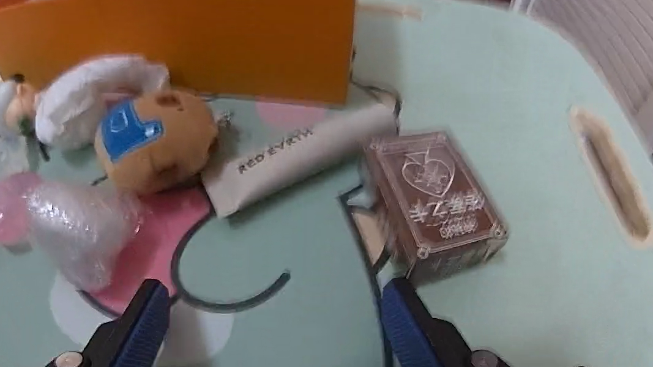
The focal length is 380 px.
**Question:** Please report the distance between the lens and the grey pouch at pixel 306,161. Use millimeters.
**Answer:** 148 millimeters

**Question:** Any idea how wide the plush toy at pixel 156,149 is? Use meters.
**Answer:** 0.049 meters

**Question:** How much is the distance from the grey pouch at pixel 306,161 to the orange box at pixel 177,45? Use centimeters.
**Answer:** 8.7 centimeters

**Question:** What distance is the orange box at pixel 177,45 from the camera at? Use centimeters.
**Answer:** 17.0 centimeters

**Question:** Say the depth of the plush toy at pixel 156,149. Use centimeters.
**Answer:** 13.5 centimeters

